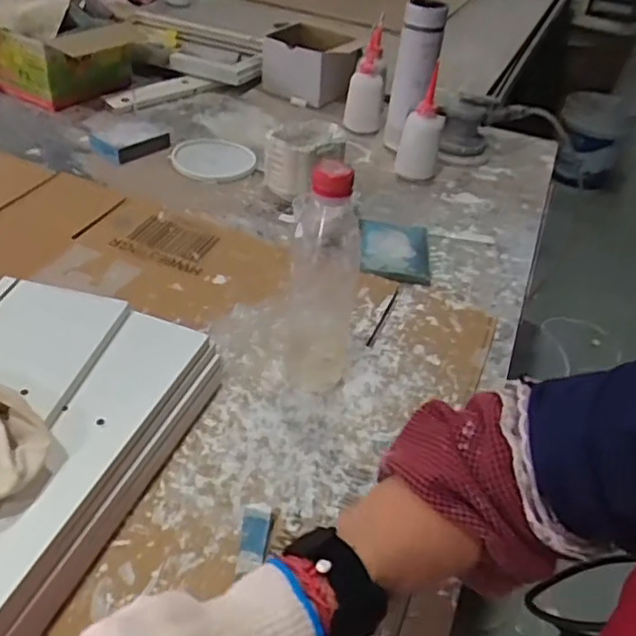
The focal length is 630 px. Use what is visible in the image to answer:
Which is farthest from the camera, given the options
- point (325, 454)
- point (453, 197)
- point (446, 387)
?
point (453, 197)

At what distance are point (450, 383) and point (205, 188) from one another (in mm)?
482

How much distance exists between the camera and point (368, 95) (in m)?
1.152

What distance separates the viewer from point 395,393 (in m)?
0.614

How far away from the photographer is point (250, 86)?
3.874 ft

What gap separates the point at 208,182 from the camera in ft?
2.966

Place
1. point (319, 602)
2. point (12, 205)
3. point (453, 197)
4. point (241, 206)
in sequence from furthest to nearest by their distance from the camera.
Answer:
point (453, 197) → point (241, 206) → point (12, 205) → point (319, 602)

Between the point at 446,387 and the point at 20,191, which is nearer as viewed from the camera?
the point at 446,387

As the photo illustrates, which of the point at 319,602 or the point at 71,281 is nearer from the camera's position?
the point at 319,602

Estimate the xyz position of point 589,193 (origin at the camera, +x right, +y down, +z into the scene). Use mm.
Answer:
(1131, -520, 2617)

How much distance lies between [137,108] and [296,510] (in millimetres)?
805

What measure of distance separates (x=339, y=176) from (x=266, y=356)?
22.8cm

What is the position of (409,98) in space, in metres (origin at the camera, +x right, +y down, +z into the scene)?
(0.155, -0.370, 1.059)

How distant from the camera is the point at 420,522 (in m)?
0.333

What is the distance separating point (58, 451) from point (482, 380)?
1.330ft

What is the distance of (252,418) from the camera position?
1.881 feet

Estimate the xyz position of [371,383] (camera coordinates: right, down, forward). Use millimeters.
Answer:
(53, 65, 623)

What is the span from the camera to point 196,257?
29.54 inches

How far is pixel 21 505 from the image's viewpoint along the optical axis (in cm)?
42.1

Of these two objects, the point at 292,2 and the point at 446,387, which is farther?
the point at 292,2

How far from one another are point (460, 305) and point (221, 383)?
30.3 cm

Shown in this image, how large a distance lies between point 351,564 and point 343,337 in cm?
36.2

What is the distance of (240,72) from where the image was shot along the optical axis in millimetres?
1197
